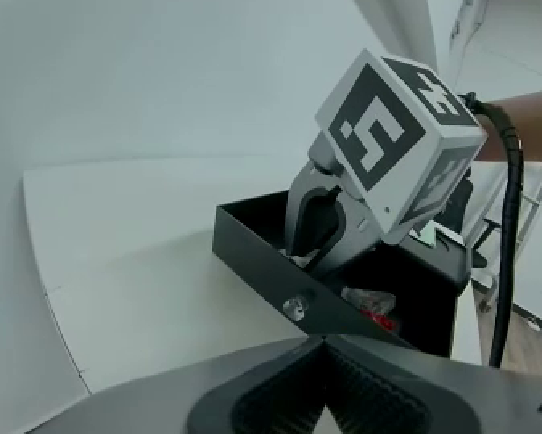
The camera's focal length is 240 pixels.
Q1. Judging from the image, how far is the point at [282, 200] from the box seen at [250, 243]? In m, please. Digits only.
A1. 0.110

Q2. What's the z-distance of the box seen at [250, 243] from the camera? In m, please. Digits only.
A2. 0.220

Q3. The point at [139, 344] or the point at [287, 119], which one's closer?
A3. point at [139, 344]

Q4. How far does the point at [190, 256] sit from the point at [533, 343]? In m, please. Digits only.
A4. 2.734

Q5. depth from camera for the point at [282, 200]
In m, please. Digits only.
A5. 0.314

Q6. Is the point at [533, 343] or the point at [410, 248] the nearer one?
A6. point at [410, 248]

